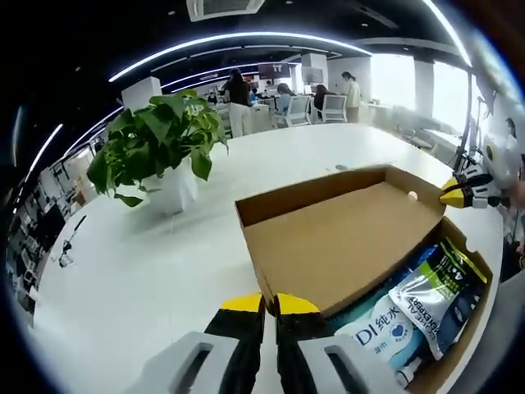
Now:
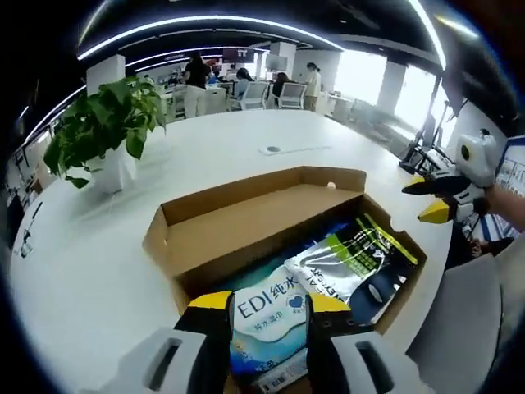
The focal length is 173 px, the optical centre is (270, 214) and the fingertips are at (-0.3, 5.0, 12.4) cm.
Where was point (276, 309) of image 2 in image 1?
[381, 340]
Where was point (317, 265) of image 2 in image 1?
[414, 293]
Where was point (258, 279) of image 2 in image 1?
[363, 312]
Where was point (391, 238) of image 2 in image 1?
[467, 259]
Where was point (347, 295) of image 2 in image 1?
[439, 319]
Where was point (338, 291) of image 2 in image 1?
[432, 316]
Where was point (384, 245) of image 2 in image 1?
[462, 266]
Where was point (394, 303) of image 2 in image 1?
[470, 322]
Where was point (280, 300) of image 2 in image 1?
[385, 330]
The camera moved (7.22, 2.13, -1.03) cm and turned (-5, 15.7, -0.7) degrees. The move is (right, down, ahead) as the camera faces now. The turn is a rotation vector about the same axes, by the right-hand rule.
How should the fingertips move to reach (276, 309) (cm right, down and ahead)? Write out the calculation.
Match in image 1: (381, 340)
Lens distortion: too large to triangulate
Estimated depth ≈ 16.6 cm
Right of the camera ≈ 0.7 cm
Down from the camera ≈ 10.3 cm
From the fingertips = (right, down, depth) − fingertips = (0.7, 10.3, 16.6) − (-0.3, 5.0, 12.4) = (1.0, 5.3, 4.2) cm
If I closed now, would that point be between the fingertips? no
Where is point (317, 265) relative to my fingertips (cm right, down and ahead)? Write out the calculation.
Match in image 1: (414, 293)
Lens distortion: too large to triangulate
Estimated depth ≈ 19.5 cm
Right of the camera ≈ 5.6 cm
Down from the camera ≈ 6.1 cm
From the fingertips = (right, down, depth) − fingertips = (5.6, 6.1, 19.5) − (-0.3, 5.0, 12.4) = (5.9, 1.1, 7.1) cm
If I closed now, would that point be between the fingertips? no
